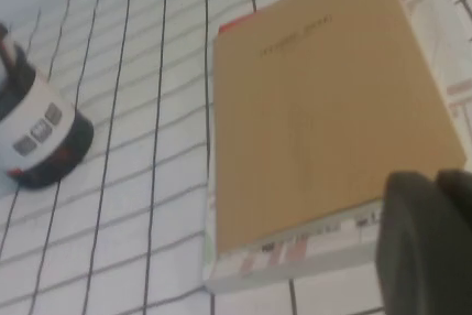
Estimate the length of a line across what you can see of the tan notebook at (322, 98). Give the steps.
Real size ~ 13.9 cm
Endpoints: (216, 141), (424, 57)
Size in the image = sqrt((424 - 216)**2 + (141 - 57)**2) = 224 px
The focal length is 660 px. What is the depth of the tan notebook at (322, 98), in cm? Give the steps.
Distance = focal length * real size / size in the image = 660 * 13.9 / 224 = 41.0 cm
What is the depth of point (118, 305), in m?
0.420
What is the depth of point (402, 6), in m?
0.423
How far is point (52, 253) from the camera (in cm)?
49.3
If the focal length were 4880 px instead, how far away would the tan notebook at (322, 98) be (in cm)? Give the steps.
Distance = focal length * real size / size in the image = 4880 * 13.9 / 224 = 302.8 cm
